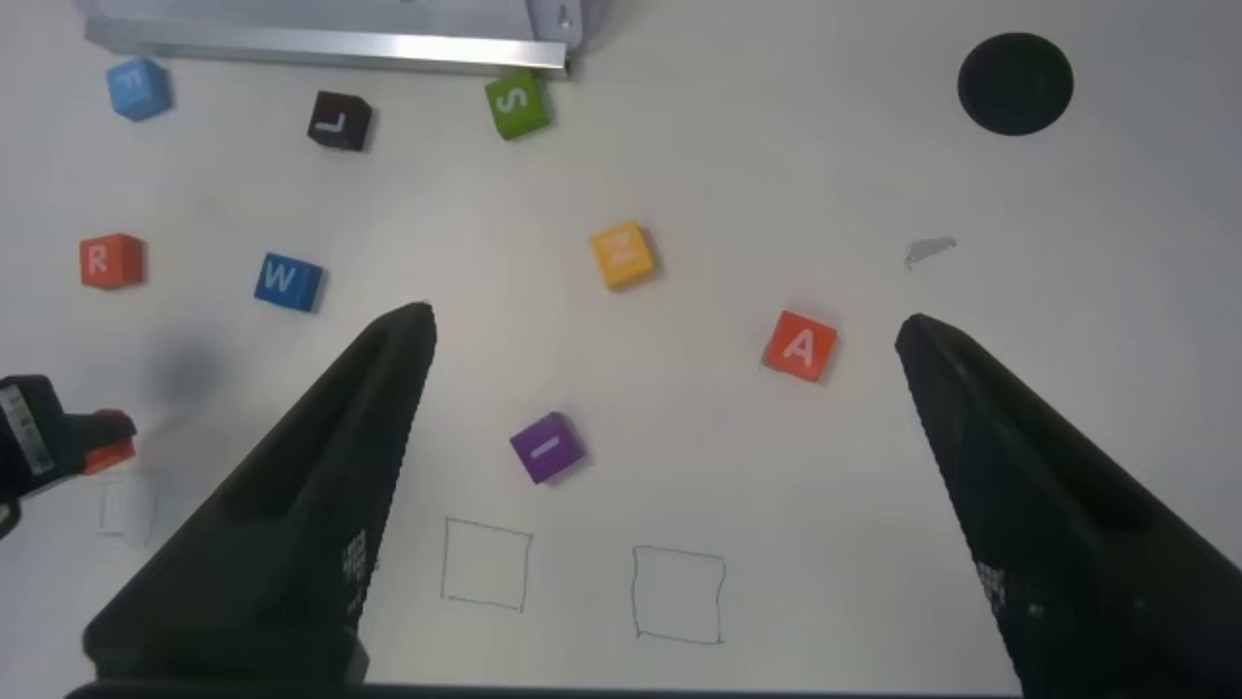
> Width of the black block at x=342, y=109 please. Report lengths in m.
0.033 m
